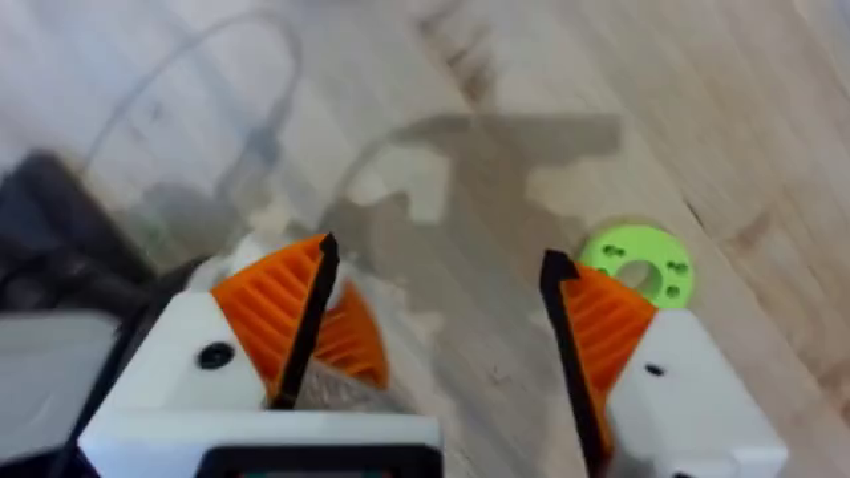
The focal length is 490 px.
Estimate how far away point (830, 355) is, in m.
0.398
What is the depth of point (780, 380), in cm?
40.3
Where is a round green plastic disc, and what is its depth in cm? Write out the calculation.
Pixel: (627, 244)
Opposite edges: (600, 233), (693, 287)
Size in the image = √((693 − 600)² + (287 − 233)²) = 108 px
True size ≈ 8.3 cm
Depth = focal length × true size ÷ size in the image = 490 × 8.3 ÷ 108 = 37.7 cm
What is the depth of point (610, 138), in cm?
37.4
